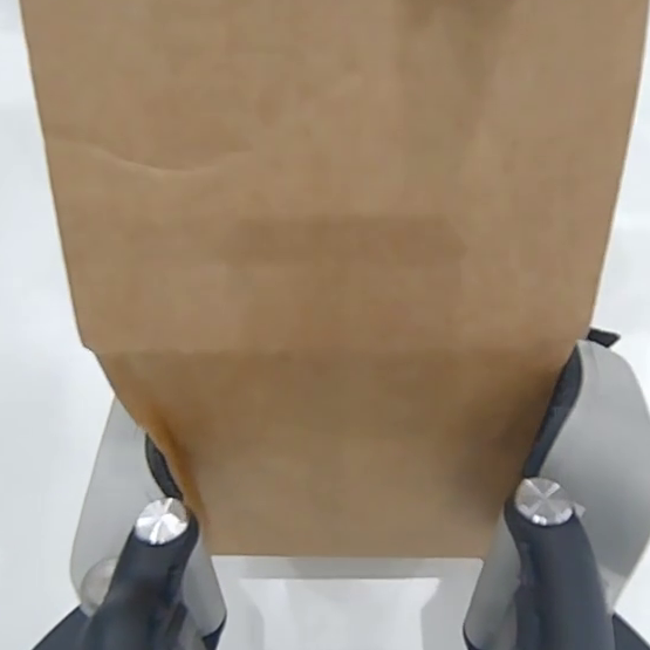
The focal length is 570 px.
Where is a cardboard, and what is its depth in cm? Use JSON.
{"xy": [337, 139], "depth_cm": 7.4}
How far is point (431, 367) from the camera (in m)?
0.09
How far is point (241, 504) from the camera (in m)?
0.12
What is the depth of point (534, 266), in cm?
8.2
